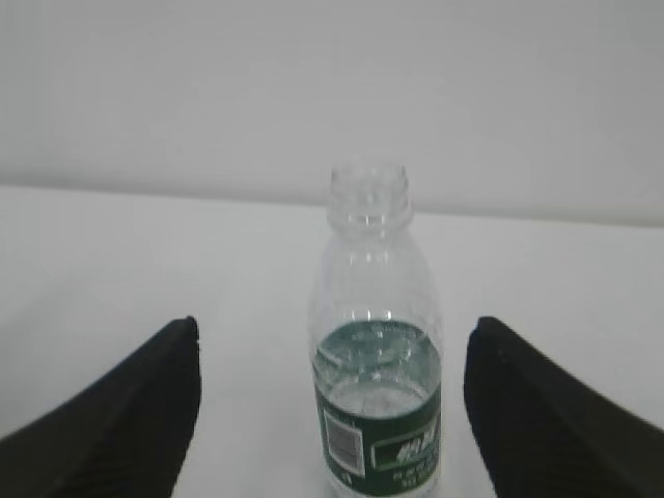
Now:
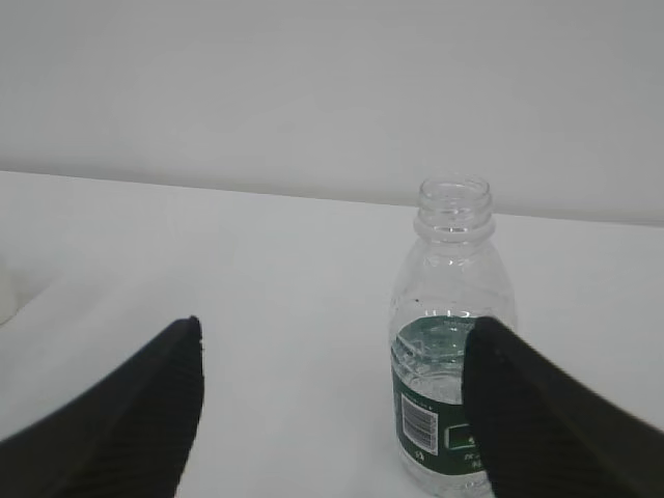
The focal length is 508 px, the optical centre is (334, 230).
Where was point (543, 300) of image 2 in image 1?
[478, 301]
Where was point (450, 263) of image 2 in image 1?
[368, 258]
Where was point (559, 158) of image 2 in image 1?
[488, 157]
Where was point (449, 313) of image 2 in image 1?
[369, 316]
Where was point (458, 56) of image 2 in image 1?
[383, 55]
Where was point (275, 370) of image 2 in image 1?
hidden
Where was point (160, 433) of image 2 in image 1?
on the gripper
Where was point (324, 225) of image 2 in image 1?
[252, 235]
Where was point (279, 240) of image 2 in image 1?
[203, 252]
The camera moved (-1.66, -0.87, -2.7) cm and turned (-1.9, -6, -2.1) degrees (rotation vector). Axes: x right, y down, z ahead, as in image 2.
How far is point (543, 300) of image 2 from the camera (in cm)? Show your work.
In image 1: (478, 301)
Lens distortion: small
With the camera's turn undone = (478, 301) rotated by (1.9, 6, 2.1) degrees = (534, 293)
Shift in x = 534 - 543 = -9 px, too small to triangulate
Depth ≈ 40.6 cm
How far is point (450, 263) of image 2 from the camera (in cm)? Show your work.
In image 1: (368, 258)
Lens distortion: small
With the camera's turn undone = (368, 258) rotated by (1.9, 6, 2.1) degrees = (421, 244)
Shift in x = 421 - 450 = -29 px
Pixels from centre = 421 - 334 = 87 px
Depth = (focal length * move right - pixels from centre * move ahead) / shift = (508 * (-1.66) - 87 * (-2.7)) / (-29) = (-843.28 - (-234.9)) / (-29) = -608.38 / (-29) = 21.0 cm
